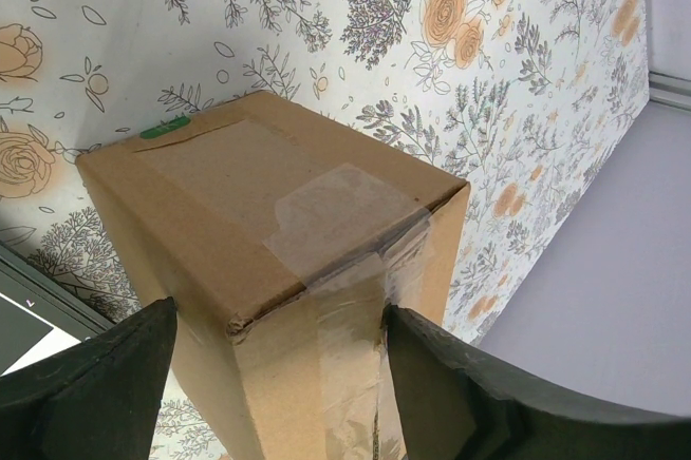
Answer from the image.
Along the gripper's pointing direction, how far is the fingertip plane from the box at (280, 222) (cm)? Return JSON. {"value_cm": 1.2}
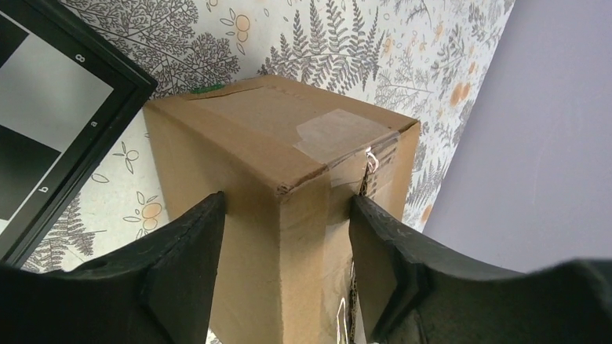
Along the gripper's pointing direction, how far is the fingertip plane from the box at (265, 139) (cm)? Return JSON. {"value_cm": 1.6}
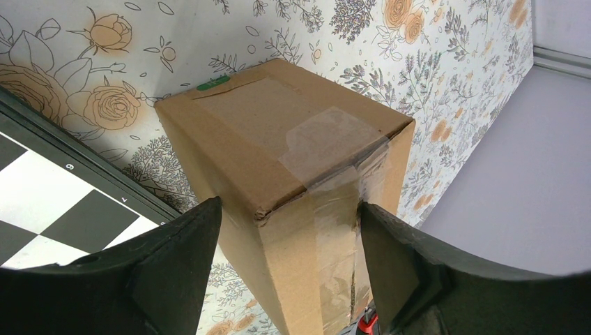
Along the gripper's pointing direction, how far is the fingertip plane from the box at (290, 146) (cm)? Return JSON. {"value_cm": 0.7}
